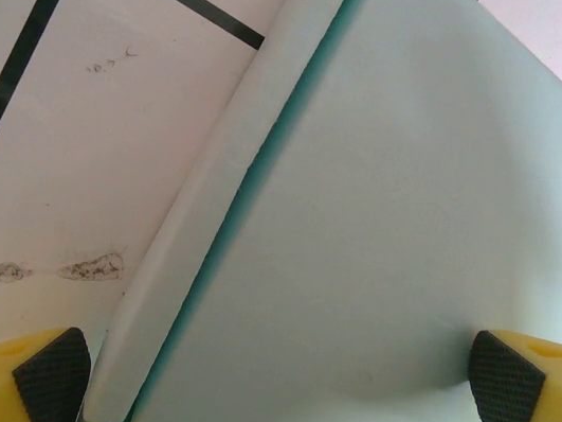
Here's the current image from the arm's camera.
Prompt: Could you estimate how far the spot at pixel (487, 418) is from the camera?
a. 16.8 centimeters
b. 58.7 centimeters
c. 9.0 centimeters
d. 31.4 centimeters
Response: c.

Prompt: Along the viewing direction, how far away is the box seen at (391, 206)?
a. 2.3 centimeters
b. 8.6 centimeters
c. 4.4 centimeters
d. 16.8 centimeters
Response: b.

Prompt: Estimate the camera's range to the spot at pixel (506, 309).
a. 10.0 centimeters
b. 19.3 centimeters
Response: a.

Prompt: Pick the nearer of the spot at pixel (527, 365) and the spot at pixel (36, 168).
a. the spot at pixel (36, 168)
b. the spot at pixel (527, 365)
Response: b.

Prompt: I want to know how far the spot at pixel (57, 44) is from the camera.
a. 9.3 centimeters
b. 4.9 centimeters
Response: a.

